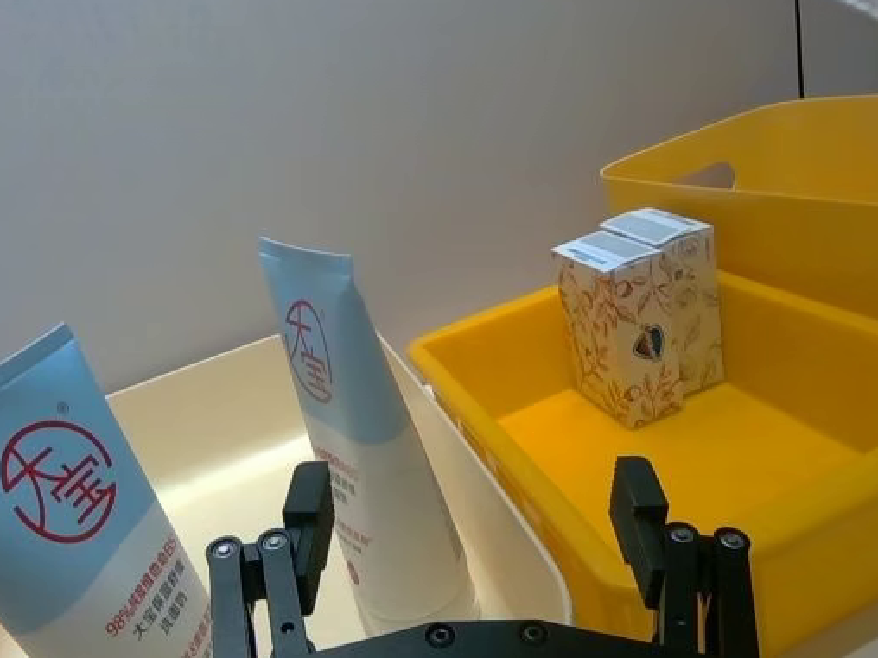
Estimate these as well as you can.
Report the depth value at the light cardboard box at x=614, y=280. Give it in m. Format: JSON
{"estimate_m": 0.348}
how long the light cardboard box at x=614, y=280 is? Give it in m. Format: JSON
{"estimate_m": 0.108}
What's the depth to the small yellow bin at x=849, y=441? Give it in m. Format: JSON
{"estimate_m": 0.328}
